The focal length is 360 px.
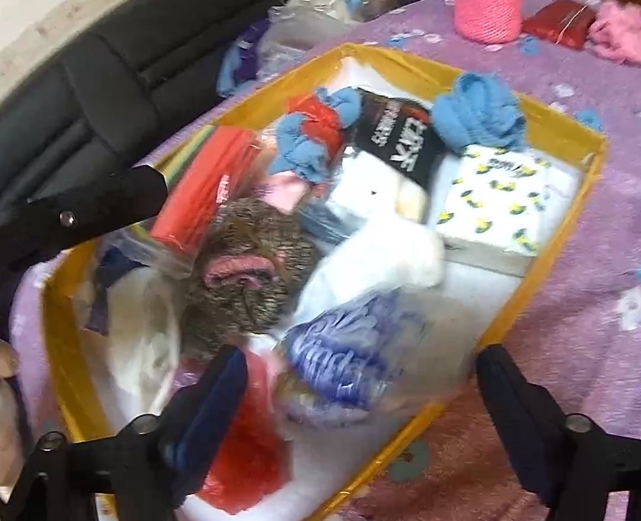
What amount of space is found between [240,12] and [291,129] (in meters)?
1.11

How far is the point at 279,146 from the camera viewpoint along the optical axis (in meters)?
0.20

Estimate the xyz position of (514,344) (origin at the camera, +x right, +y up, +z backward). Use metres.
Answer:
(0.087, -0.039, -0.146)

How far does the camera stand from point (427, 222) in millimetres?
185

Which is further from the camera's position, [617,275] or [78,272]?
[78,272]

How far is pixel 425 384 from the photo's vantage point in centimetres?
10.4

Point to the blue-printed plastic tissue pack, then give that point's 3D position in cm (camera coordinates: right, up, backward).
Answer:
[356, 344], at (1.1, -2.7, -11.4)

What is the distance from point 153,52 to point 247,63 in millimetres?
300

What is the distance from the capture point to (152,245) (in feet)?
0.54

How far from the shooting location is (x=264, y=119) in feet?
0.89

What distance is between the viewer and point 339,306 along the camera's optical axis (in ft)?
0.46

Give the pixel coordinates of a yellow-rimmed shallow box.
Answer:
(586, 196)

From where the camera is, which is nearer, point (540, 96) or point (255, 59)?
point (540, 96)

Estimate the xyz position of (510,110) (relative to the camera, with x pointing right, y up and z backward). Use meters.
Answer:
(0.108, 0.088, -0.179)

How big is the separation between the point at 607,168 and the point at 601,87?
0.12m

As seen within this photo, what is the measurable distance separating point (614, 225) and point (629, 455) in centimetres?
16.5

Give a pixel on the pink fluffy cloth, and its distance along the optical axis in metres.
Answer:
(625, 28), 0.241 metres

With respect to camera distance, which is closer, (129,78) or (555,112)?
(555,112)

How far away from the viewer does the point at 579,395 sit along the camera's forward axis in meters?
0.12

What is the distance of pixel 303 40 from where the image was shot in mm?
844
